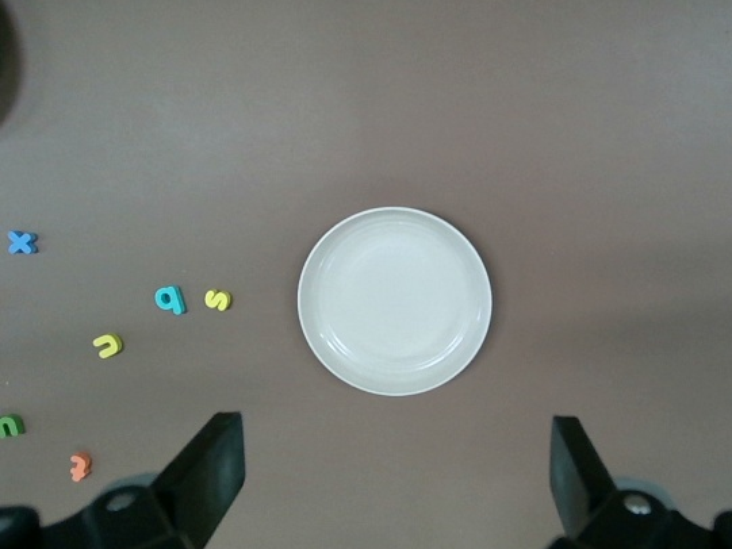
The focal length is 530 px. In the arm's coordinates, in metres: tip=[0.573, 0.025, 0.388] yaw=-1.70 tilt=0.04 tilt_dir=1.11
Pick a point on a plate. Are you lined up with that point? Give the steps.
Plate: at (395, 296)
Spot straight below the gripper: (437, 256)
Gap right in the picture ≈ -0.045 m
Gap up in the picture ≈ -0.043 m
Picture right, in the arm's axes = (cos(yaw), sin(yaw)) = (cos(-1.70), sin(-1.70)) = (-0.129, -0.992)
Picture up, in the arm's axes = (-sin(yaw), cos(yaw)) = (0.992, -0.129)
Move = gap right × picture right + gap up × picture up = -0.045 × (-0.129, -0.992) + (-0.043) × (0.992, -0.129) = (-0.037, 0.050) m
Goal = tip + move = (0.573, 0.025) + (-0.037, 0.050) = (0.536, 0.075) m
Length of the move = √((-0.037)² + 0.050²) = 0.062 m
Lined up (within 0.02 m)? 0.062 ≥ 0.02, so no
